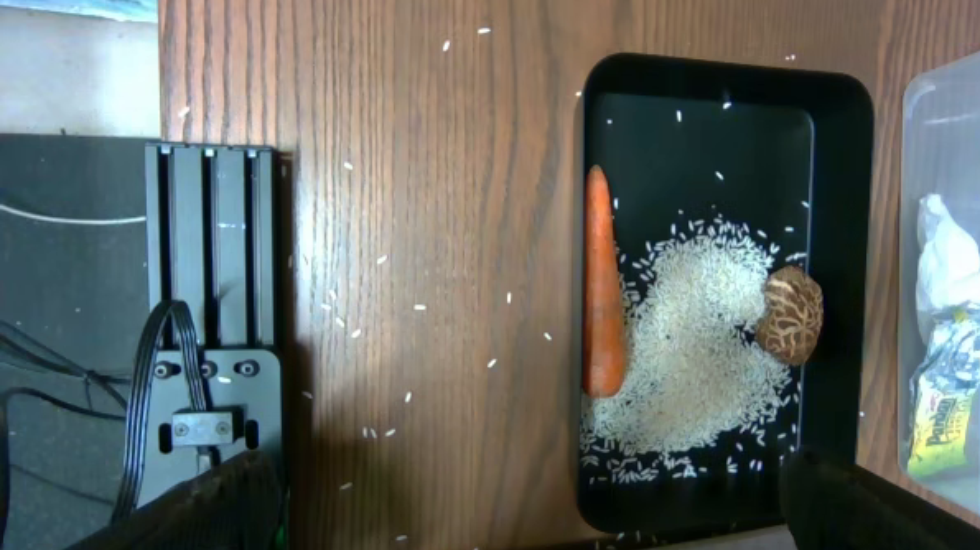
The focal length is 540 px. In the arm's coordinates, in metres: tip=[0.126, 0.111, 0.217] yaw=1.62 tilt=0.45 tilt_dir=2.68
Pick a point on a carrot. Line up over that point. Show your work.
Carrot: at (605, 338)
Going straight down, the gripper lands at: (441, 318)
Offset right in the picture ≈ 0.092 m
Offset up in the picture ≈ -0.010 m
Picture right, in the arm's axes = (cos(yaw), sin(yaw)) = (cos(1.62), sin(1.62)) = (-0.049, 0.999)
Picture up, in the arm's axes = (-sin(yaw), cos(yaw)) = (-0.999, -0.049)
Move = offset right * picture right + offset up * picture up = 0.092 * (-0.049, 0.999) + (-0.010) * (-0.999, -0.049) = (0.005, 0.092) m
Target = tip + move = (0.126, 0.111) + (0.005, 0.092) = (0.131, 0.203) m
Distance to move = sqrt(0.005^2 + 0.092^2) = 0.092 m
Lined up before the move (within 0.02 m)? 0.092 >= 0.02, so no
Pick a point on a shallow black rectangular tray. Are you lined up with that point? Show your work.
Shallow black rectangular tray: at (784, 140)
Going straight down, the gripper lands at: (441, 318)
Offset right in the picture ≈ 0.223 m
Offset up in the picture ≈ 0.114 m
Picture right, in the arm's axes = (cos(yaw), sin(yaw)) = (cos(1.62), sin(1.62)) = (-0.049, 0.999)
Picture up, in the arm's axes = (-sin(yaw), cos(yaw)) = (-0.999, -0.049)
Move = offset right * picture right + offset up * picture up = 0.223 * (-0.049, 0.999) + 0.114 * (-0.999, -0.049) = (-0.125, 0.217) m
Target = tip + move = (0.126, 0.111) + (-0.125, 0.217) = (0.001, 0.328) m
Distance to move = sqrt((-0.125)^2 + 0.217^2) = 0.250 m
Lined up (within 0.02 m)? 0.250 >= 0.02, so no
